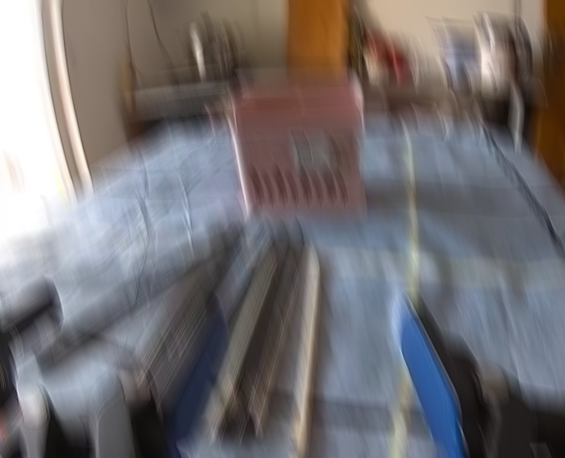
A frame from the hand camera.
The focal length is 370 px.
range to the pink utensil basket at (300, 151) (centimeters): 39
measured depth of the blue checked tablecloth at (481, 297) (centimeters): 27
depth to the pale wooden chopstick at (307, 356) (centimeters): 24
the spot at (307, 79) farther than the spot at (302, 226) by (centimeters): 100
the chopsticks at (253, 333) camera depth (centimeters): 27
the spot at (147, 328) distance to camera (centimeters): 28
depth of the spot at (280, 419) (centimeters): 20
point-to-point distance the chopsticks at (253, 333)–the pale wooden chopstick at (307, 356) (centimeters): 5
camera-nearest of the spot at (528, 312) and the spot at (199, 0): spot at (528, 312)
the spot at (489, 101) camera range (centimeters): 144
